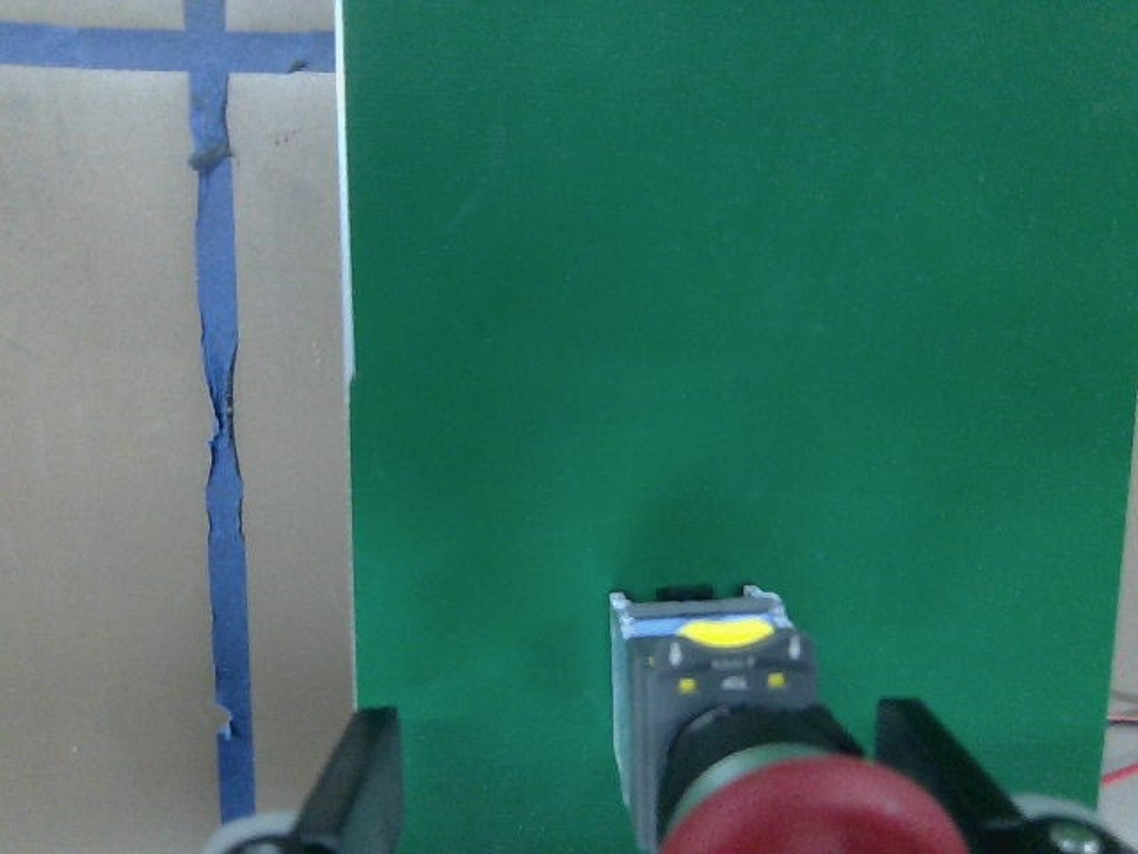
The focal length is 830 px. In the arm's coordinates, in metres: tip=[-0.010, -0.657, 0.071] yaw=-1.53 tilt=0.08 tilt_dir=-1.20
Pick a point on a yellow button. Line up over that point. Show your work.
Yellow button: pixel (737, 632)
Spot straight below the gripper: (633, 724)
Error right in the image ≈ 0.015 m
Error up in the image ≈ 0.024 m
Image right, in the arm's axes = (cos(yaw), sin(yaw)) = (cos(-1.53), sin(-1.53)) = (0.041, -0.999)
Image up, in the arm's axes = (-sin(yaw), cos(yaw)) = (0.999, 0.041)
Move = error right × image right + error up × image up = 0.015 × (0.041, -0.999) + 0.024 × (0.999, 0.041) = (0.025, -0.014) m
New position = tip + move = (-0.010, -0.657) + (0.025, -0.014) = (0.015, -0.671) m
Distance to move = √(0.025² + (-0.014)²) = 0.029 m
Lined up already (within 0.02 m)? 0.029 ≥ 0.02, so no
